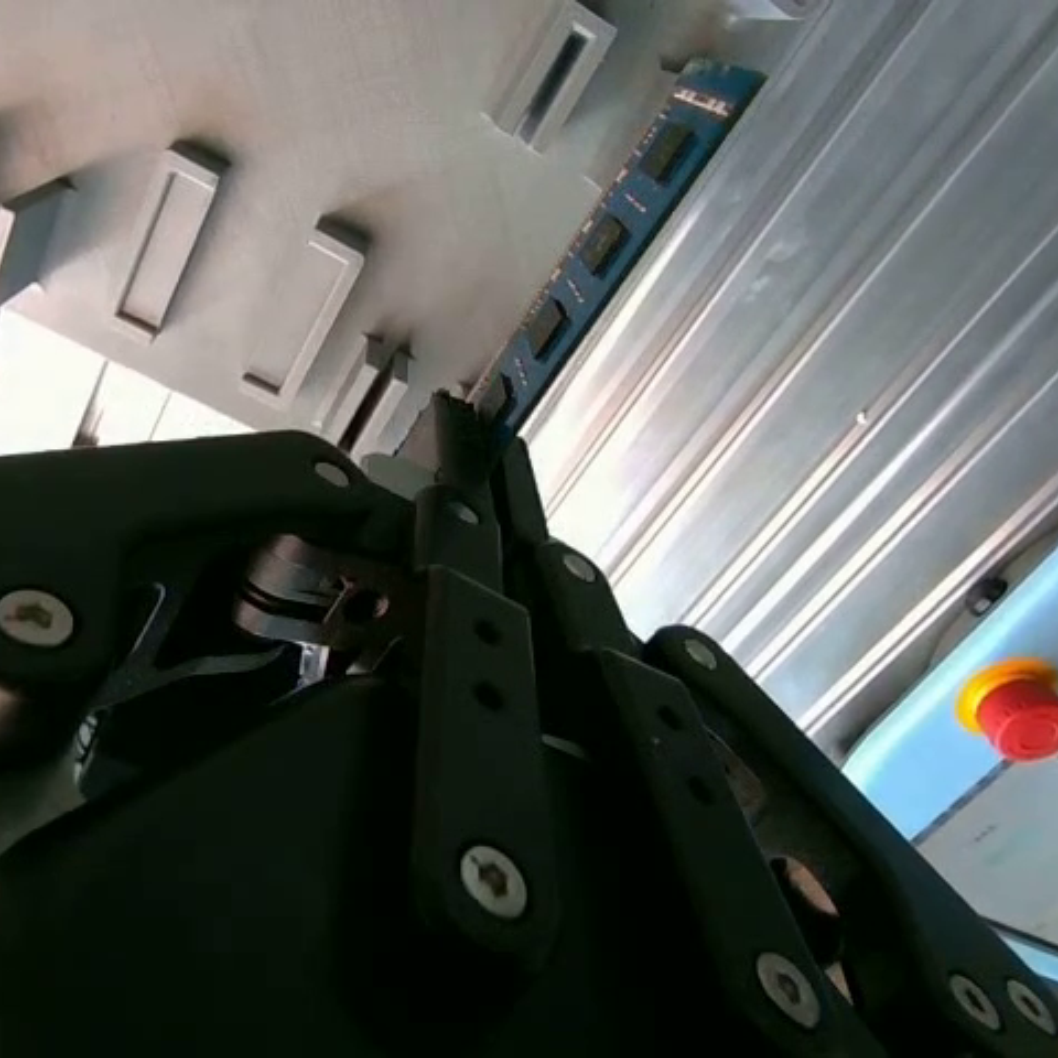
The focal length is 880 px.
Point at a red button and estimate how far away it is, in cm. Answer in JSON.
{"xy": [1026, 710], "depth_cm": 30.3}
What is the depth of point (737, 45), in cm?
24.3
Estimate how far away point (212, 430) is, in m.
0.310
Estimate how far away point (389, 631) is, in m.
0.105
